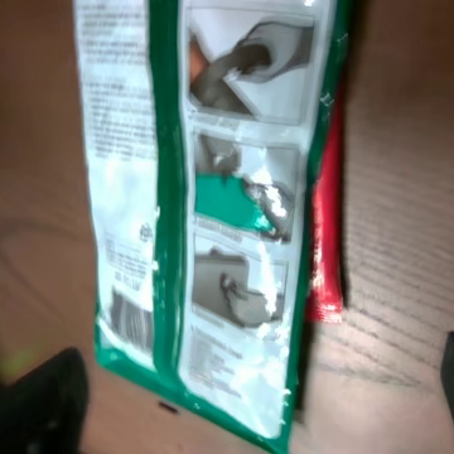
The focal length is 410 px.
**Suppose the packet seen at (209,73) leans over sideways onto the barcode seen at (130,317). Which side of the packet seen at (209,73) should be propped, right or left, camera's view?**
left

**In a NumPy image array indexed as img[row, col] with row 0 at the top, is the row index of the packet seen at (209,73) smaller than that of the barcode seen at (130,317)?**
yes

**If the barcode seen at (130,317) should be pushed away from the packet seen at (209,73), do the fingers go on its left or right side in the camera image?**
right

